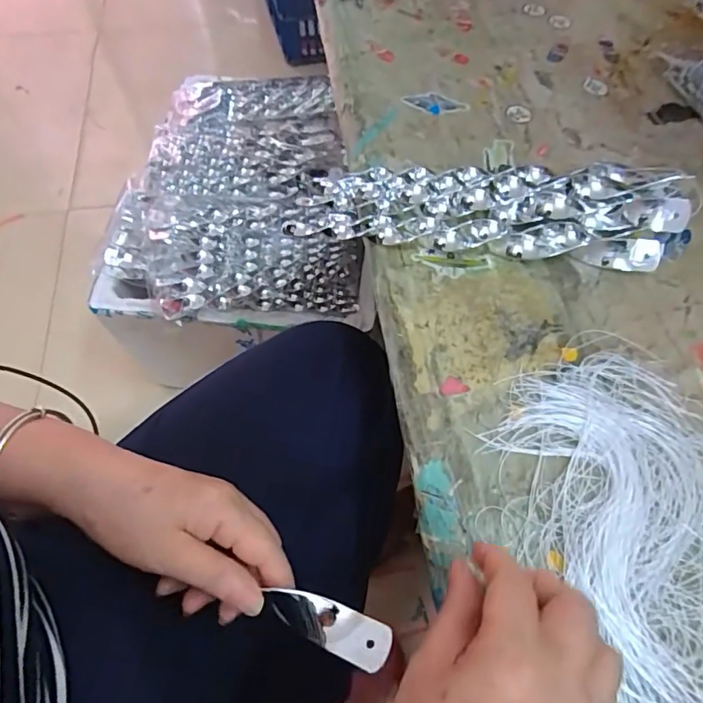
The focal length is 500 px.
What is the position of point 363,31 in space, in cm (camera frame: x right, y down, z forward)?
(1.5, -35.4, 55.5)

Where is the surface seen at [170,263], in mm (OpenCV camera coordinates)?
(-274, -134, 782)

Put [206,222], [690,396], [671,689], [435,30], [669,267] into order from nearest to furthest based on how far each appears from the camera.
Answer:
[671,689], [690,396], [669,267], [435,30], [206,222]

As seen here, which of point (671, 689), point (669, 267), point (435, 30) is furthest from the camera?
point (435, 30)

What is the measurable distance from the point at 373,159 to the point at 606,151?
0.221 m

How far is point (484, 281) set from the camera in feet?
1.276

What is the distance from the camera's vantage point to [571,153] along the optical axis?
46.0cm

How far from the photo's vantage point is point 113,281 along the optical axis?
827 mm

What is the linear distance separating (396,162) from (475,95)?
5.19 inches

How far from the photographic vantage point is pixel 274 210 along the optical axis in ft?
2.662

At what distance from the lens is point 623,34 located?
1.814ft

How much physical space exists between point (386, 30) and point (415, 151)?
19.9 centimetres

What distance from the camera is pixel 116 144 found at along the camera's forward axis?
145.4 cm

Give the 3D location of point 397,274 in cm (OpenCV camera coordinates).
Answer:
(3.7, -6.1, 39.1)

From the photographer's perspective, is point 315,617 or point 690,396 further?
point 690,396

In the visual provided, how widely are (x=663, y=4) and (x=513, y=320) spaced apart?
20.46 inches

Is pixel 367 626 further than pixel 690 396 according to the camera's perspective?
No

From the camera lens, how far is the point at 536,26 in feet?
1.853

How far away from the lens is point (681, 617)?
268mm

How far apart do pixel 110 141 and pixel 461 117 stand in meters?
1.300

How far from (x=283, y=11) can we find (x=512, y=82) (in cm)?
128.2

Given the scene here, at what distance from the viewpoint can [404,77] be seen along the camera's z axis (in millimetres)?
507

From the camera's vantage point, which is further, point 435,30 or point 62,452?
point 435,30
